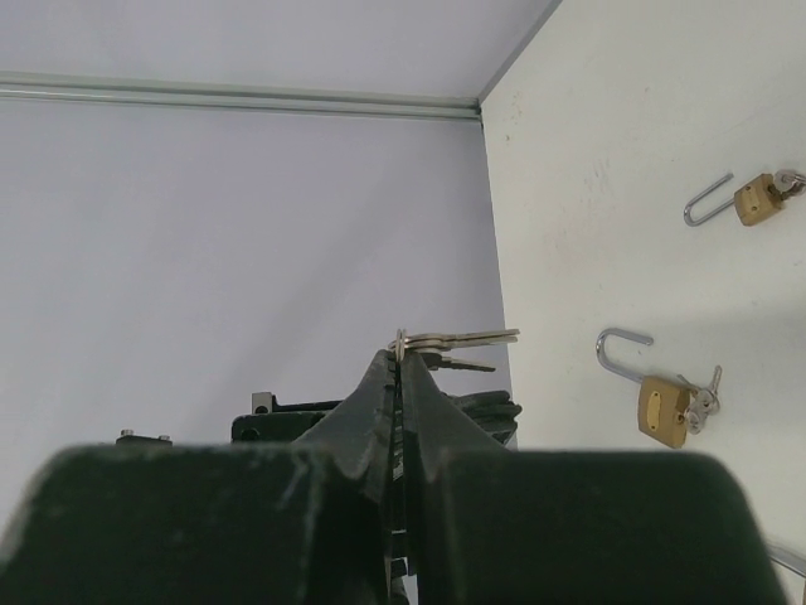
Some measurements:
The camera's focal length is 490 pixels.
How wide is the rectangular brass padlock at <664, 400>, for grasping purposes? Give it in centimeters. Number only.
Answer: 4.2
